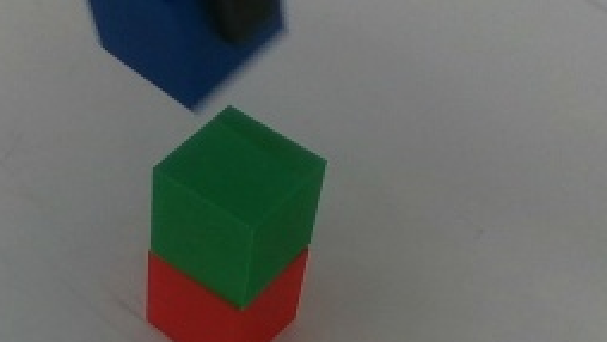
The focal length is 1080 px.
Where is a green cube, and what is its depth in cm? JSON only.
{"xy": [240, 180], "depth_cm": 41.2}
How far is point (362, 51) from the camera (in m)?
0.616
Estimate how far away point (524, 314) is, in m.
0.518
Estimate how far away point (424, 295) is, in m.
0.519
